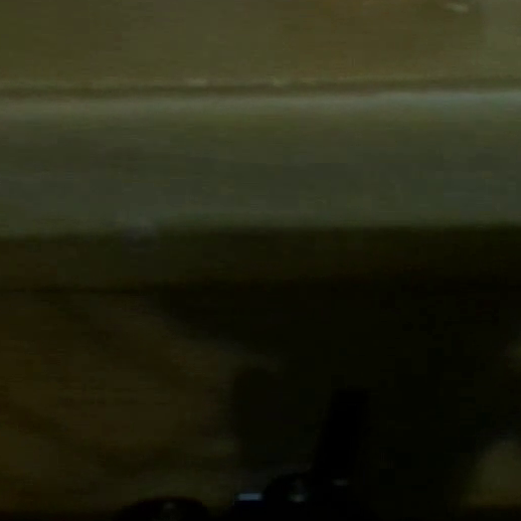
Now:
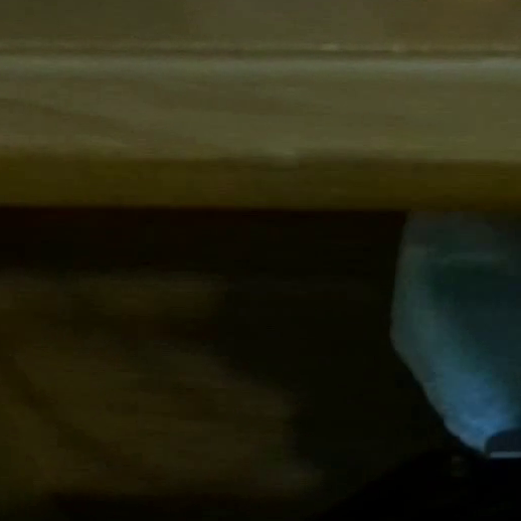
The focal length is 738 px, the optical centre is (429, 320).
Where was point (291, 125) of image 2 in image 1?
[150, 186]
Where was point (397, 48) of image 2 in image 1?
[279, 82]
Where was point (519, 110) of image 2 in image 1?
[423, 158]
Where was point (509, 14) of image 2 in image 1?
[414, 29]
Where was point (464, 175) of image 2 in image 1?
[360, 242]
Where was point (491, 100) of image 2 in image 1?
[390, 146]
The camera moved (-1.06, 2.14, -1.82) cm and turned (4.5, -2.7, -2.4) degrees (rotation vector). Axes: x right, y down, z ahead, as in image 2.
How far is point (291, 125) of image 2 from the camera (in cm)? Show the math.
Same point in image 1: (150, 186)
Lens distortion: small
Without the rotation = (150, 186) rotated by (-4.5, 2.7, 2.4) degrees = (196, 236)
Shift in y = 236 - 125 = 111 px
Pixels from centre = 236 - 320 = -84 px
Depth = (focal length * move down - pixels from centre * move ahead) / shift = (738 * 2.14 - (-84) * (-1.82)) / 111 = (1579.32 - 152.88) / 111 = 1426.44 / 111 = 12.9 cm
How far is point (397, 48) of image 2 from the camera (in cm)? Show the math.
Same point in image 1: (279, 82)
Lens distortion: small
Without the rotation = (279, 82) rotated by (-4.5, 2.7, 2.4) degrees = (326, 141)
Shift in y = 141 - 48 = 93 px
Pixels from centre = 141 - 320 = -179 px
Depth = (focal length * move down - pixels from centre * move ahead) / shift = (738 * 2.14 - (-179) * (-1.82)) / 93 = (1579.32 - 325.78) / 93 = 1253.54 / 93 = 13.5 cm
